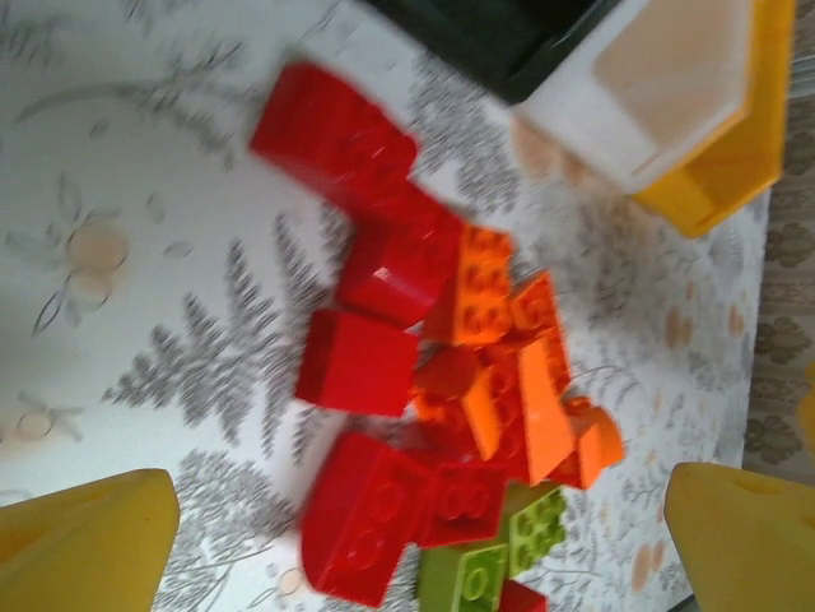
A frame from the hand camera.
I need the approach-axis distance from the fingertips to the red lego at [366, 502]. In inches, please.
1.8 inches
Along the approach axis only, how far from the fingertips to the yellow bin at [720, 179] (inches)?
11.5 inches
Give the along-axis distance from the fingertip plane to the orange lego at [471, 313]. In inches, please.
4.1 inches
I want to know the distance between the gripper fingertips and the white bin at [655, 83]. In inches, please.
10.9 inches
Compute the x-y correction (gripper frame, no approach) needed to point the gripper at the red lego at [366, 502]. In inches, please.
0.7 inches to the left and 2.2 inches down
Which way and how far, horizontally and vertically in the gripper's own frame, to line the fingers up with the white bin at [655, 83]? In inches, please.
5.3 inches to the right and 2.5 inches up
